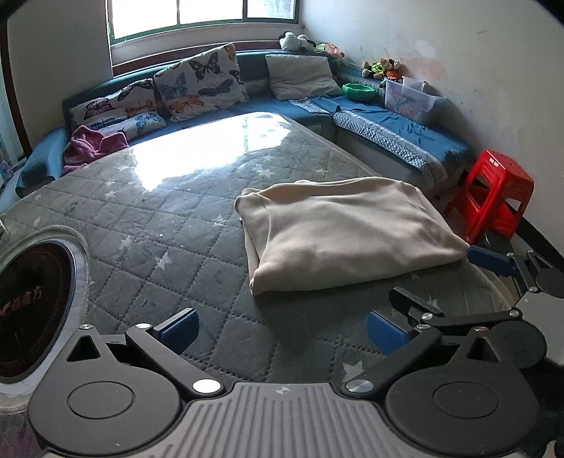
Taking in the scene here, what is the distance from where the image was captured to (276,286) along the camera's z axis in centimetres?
24.6

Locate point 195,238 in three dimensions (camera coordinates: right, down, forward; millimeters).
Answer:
(-110, -11, 310)

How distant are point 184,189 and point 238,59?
6.141ft

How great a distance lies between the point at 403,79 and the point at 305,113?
837mm

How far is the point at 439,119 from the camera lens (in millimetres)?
1634

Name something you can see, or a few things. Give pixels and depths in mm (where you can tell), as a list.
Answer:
- round burner [31, 310]
- pink cloth [93, 146]: 1093 mm
- blue corner sofa [394, 130]: 1434 mm
- quilted grey table cover [158, 225]: 325 mm
- cream sweater [345, 232]: 290 mm
- red stool [494, 197]: 1002 mm

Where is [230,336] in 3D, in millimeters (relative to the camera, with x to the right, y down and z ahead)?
(-50, 82, 226)

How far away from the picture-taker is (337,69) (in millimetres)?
2019

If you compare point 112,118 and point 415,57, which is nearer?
point 112,118

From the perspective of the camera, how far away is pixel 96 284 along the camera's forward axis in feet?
0.830

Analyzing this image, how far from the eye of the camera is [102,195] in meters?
0.372

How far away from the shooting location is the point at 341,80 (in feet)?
6.678

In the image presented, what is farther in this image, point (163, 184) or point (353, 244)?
point (163, 184)

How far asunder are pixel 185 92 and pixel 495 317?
194.7cm

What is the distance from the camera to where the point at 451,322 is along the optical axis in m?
0.124

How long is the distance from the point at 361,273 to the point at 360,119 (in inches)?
61.63

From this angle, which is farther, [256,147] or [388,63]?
[388,63]

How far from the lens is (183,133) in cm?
53.5
